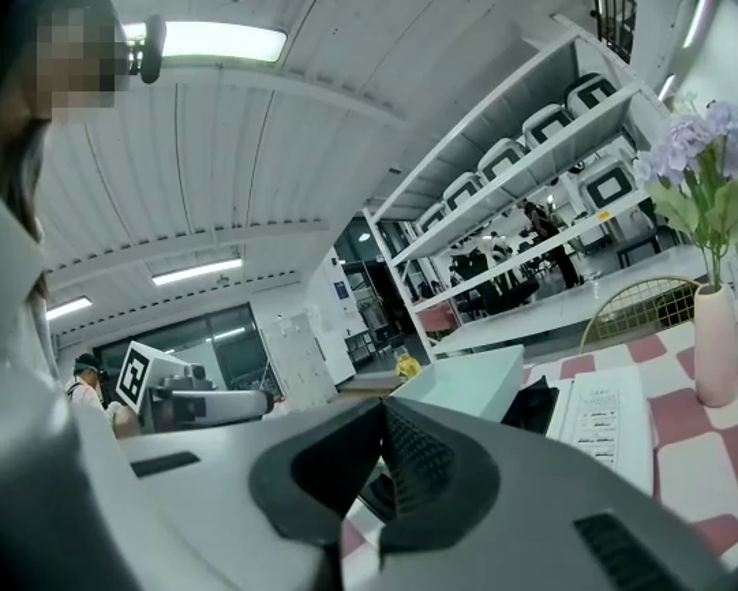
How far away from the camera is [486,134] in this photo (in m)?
1.073

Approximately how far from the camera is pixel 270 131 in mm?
1488

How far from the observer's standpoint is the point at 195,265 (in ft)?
7.780

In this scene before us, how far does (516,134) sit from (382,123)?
4.403 ft

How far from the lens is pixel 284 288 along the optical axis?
4.614 meters

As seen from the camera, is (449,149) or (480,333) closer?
(449,149)

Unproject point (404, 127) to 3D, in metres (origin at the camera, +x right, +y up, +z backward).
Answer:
(0.331, 1.730, -1.776)

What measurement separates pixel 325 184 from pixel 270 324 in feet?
10.072

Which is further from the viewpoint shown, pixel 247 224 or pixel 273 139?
pixel 247 224

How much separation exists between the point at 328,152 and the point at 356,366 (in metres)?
4.041

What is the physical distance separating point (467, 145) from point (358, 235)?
5144mm

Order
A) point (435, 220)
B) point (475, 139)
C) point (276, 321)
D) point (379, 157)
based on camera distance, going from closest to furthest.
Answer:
point (475, 139) → point (435, 220) → point (379, 157) → point (276, 321)

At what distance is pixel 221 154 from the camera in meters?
1.457

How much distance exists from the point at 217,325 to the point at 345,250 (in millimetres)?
3669

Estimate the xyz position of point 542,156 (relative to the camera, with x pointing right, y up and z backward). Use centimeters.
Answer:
(85.5, 71.6, -72.4)

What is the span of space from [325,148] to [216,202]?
132.3 centimetres

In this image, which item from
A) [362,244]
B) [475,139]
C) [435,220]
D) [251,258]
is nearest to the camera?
[475,139]

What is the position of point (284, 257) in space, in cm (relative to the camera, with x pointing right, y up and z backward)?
(-161.0, 72.4, -380.4)

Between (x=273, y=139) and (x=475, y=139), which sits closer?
(x=475, y=139)

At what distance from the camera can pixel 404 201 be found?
64.06 inches

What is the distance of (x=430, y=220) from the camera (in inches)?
62.52

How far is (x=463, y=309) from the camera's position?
2.572 metres

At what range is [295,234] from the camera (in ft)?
9.641
